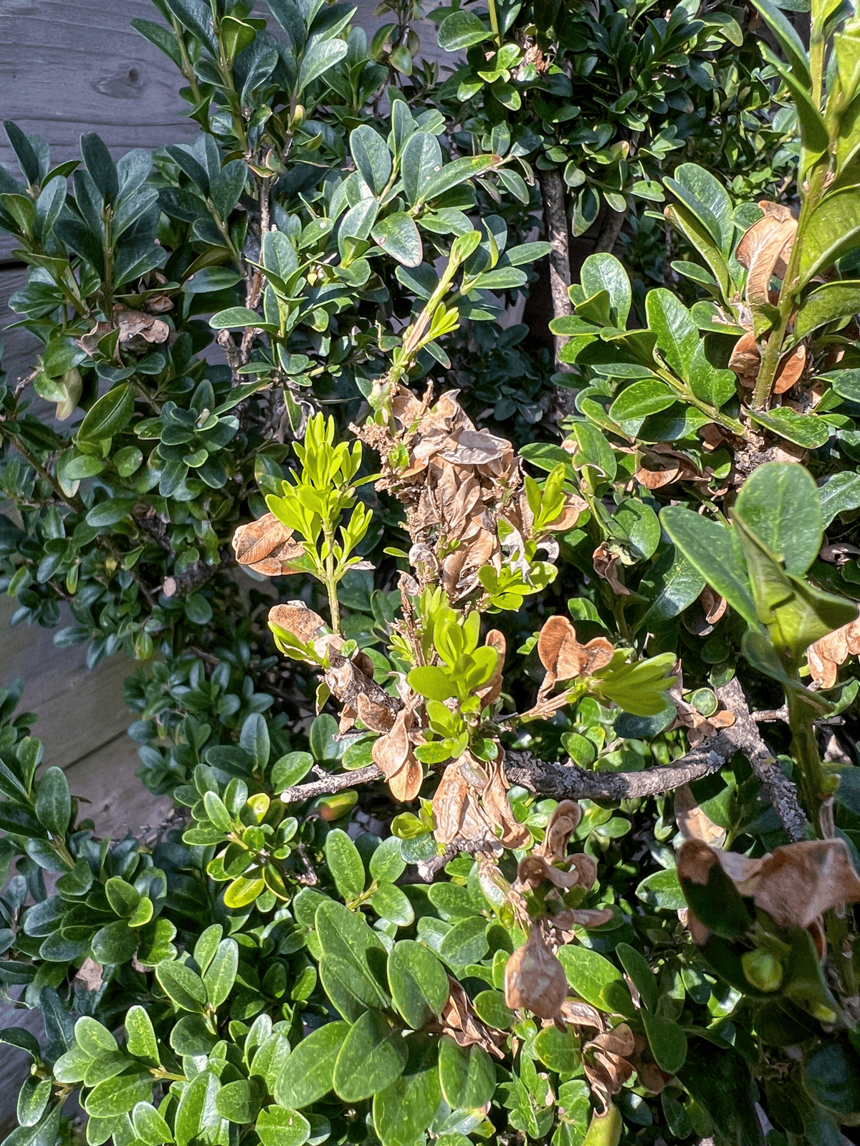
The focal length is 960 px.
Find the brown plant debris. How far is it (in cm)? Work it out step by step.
Pixel: (534, 978)
Edges: (536, 920), (539, 1018)
Apparent size = √((539 - 536)² + (1018 - 920)²) = 98 px
Physical size ≈ 1.9 cm
Distance = focal length × physical size / apparent size = 960 × 1.9 / 98 = 18.6 cm
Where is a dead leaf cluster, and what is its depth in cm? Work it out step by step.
Pixel: (456, 492)
Edges: (399, 389), (500, 567)
Apparent size = √((500 - 399)² + (567 - 389)²) = 205 px
Physical size ≈ 4.7 cm
Distance = focal length × physical size / apparent size = 960 × 4.7 / 205 = 22.0 cm
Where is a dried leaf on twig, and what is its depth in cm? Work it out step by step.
Pixel: (266, 547)
Edges: (234, 533), (296, 559)
Apparent size = √((296 - 234)² + (559 - 533)²) = 67 px
Physical size ≈ 1.5 cm
Distance = focal length × physical size / apparent size = 960 × 1.5 / 67 = 21.5 cm
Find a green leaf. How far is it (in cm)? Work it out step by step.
Pixel: (712, 557)
Edges: (672, 506), (758, 626)
Apparent size = √((758 - 672)² + (626 - 506)²) = 148 px
Physical size ≈ 2.5 cm
Distance = focal length × physical size / apparent size = 960 × 2.5 / 148 = 16.2 cm
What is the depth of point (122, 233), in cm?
27.7
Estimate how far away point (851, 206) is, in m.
0.193
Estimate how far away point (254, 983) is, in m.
0.275
